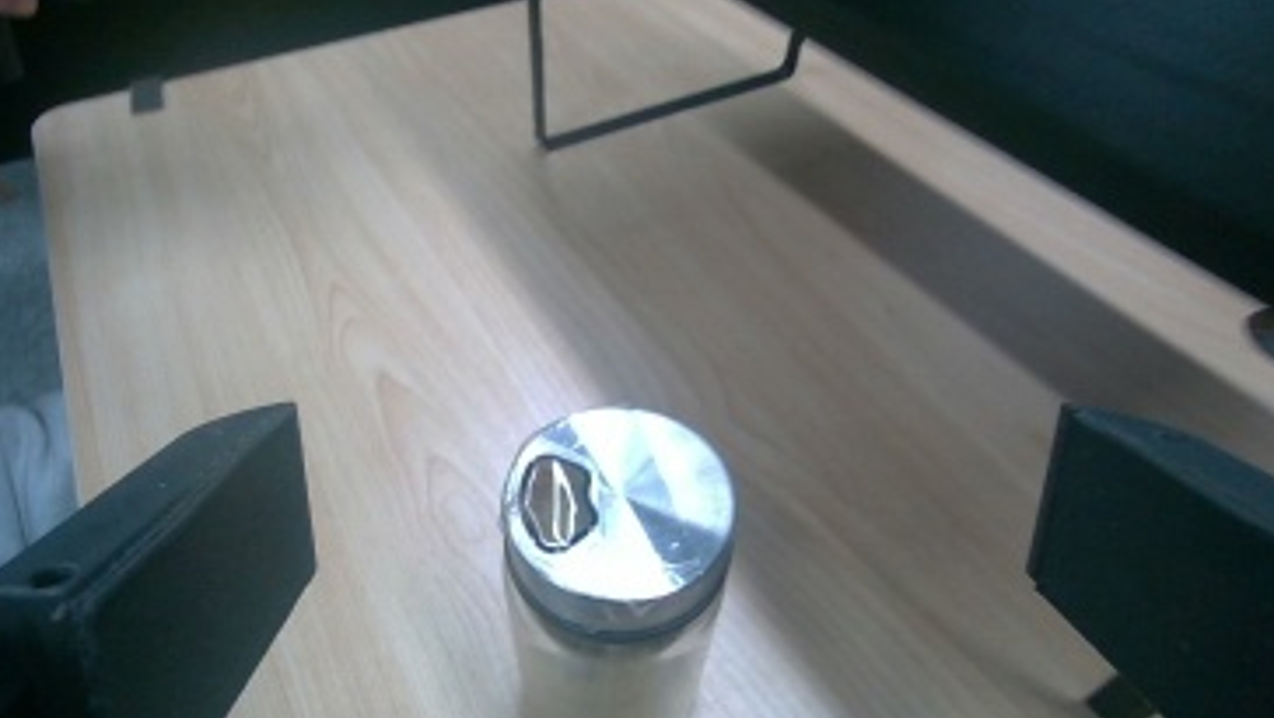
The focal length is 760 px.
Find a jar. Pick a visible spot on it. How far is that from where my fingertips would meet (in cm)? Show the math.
Where the fingertips would meet: at (661, 422), depth ~ 11.2 cm
Jar: at (621, 509), depth ~ 23.8 cm
Forward = object depth - fingertip depth = 23.8 - 11.2 = 12.6 cm
Right of the fingertips ~ -0.2 cm
Down from the fingertips ~ 3.5 cm
Total distance = sqrt(forward**2 + right**2 + down**2) = sqrt(12.6**2 + (-0.2)**2 + 3.5**2) = 13.1 cm
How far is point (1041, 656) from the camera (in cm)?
33.0
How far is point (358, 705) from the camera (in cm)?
32.7
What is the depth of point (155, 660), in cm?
6.4
